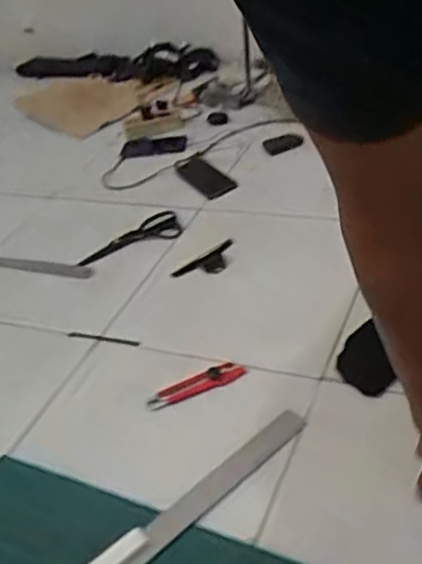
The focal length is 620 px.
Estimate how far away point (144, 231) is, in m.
1.287
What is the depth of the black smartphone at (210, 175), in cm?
145.3
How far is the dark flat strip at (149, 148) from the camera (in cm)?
162.8
